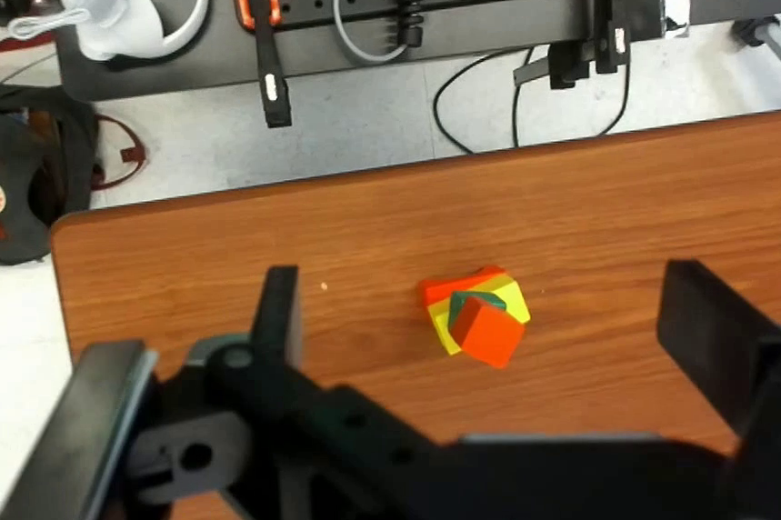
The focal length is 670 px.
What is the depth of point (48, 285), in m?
1.25
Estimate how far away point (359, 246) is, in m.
0.50
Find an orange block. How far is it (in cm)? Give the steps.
Location: (485, 332)
Edges: (456, 318), (515, 347)
Size in pixels = √((515 − 456)² + (347 − 318)²) = 66 px
True size ≈ 4.5 cm
Distance = focal length × true size / size in pixels = 670 × 4.5 / 66 = 45.7 cm
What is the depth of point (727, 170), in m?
0.52
